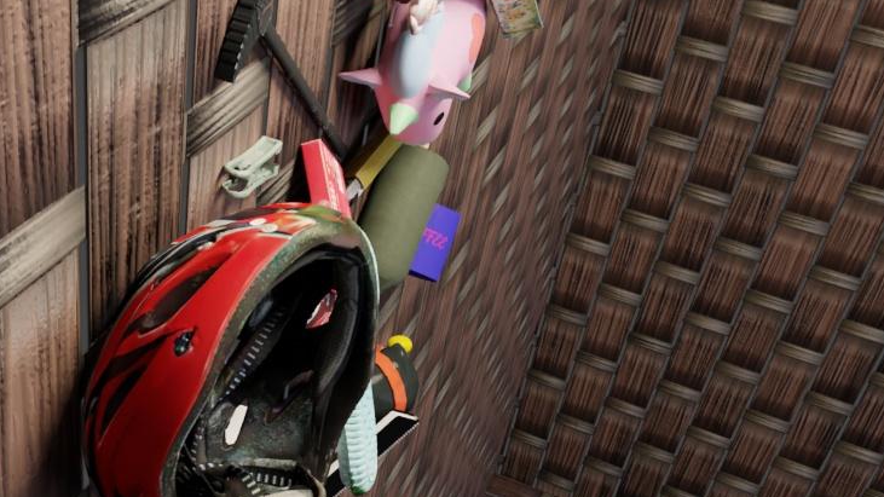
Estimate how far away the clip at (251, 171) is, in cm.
86.3
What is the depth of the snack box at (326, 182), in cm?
99.7
